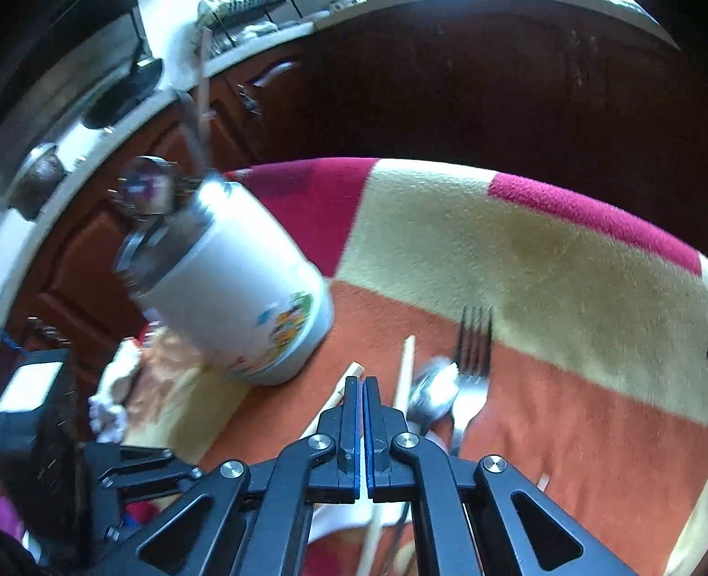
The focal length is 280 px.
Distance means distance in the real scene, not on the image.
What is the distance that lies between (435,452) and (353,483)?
0.085 ft

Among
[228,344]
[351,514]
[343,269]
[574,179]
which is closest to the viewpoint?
[351,514]

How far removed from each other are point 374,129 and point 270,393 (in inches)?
40.76

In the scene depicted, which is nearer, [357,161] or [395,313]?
[395,313]

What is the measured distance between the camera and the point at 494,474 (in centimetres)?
5.7

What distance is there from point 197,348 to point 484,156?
0.94 m

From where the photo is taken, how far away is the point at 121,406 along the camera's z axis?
22.8cm

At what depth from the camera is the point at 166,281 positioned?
111 mm

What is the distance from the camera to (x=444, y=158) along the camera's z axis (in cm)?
88.9

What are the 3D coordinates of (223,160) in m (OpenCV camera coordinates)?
(-0.364, -0.370, 0.674)

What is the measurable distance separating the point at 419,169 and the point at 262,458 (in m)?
0.23

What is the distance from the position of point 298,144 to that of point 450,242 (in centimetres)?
84.3

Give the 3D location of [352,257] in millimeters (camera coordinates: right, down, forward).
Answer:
(-1, -24, 216)

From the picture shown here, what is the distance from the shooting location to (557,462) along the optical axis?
0.10m

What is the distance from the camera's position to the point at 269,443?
6.29 inches

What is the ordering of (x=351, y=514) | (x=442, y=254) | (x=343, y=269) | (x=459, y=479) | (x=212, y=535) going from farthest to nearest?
1. (x=343, y=269)
2. (x=442, y=254)
3. (x=351, y=514)
4. (x=459, y=479)
5. (x=212, y=535)

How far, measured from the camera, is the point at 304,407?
6.63 inches

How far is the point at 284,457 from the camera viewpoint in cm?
6.8

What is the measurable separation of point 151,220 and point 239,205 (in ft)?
0.16

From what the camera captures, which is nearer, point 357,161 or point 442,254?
point 442,254

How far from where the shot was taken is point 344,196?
0.22 meters

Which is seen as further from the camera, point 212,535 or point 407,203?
point 407,203

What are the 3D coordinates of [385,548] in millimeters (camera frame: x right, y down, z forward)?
(17, 136, 99)
